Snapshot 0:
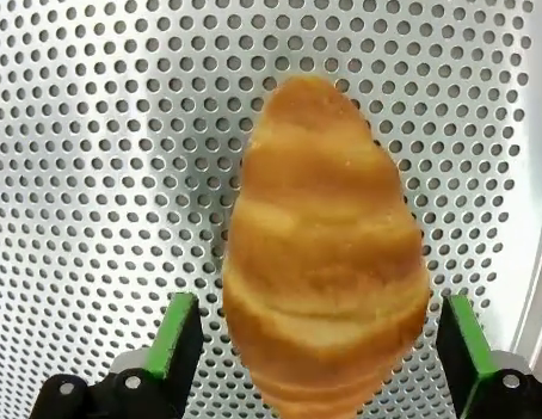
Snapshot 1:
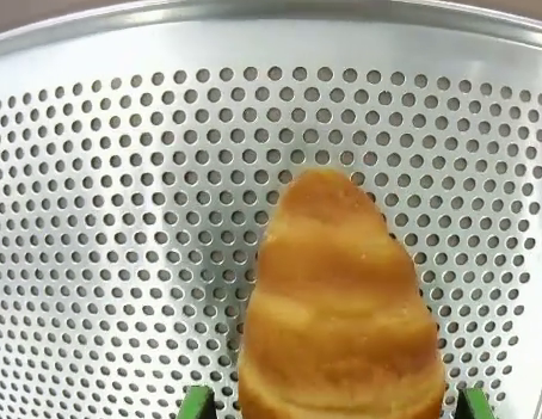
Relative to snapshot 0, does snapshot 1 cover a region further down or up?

up

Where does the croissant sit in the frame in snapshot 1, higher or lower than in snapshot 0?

lower

